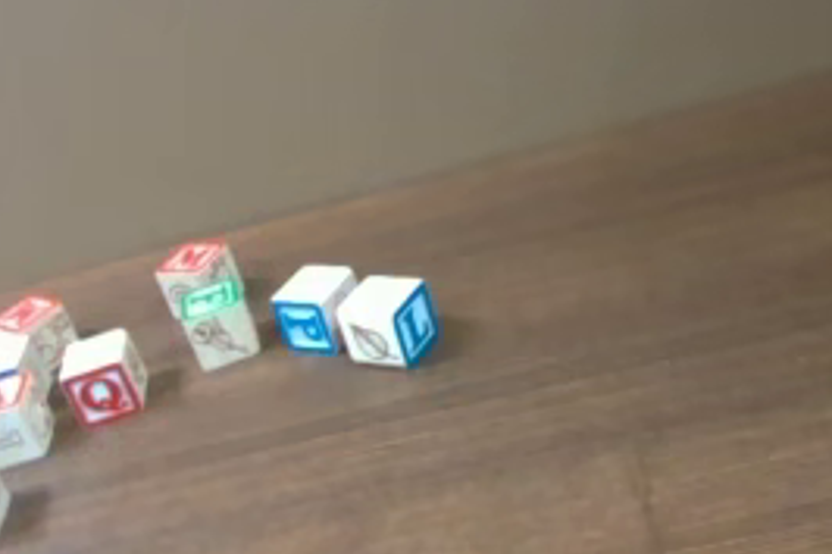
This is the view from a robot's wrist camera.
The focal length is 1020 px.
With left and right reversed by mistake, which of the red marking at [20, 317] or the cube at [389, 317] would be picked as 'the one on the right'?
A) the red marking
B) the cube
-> A) the red marking
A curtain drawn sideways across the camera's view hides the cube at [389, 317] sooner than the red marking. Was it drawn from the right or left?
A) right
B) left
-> A) right
